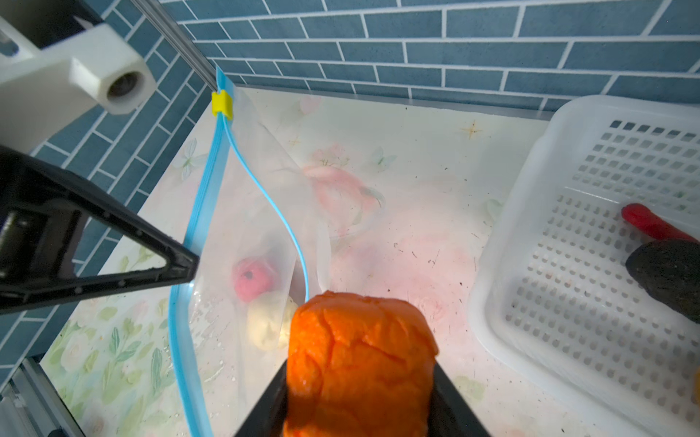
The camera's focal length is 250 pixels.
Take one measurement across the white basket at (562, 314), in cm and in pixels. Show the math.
True size ≈ 26.7 cm
Edges: (584, 97), (584, 415)
Size in pixels = 415 − 97 = 318 px
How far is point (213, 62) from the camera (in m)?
0.645
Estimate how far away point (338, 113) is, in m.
0.496
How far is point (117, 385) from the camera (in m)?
0.424
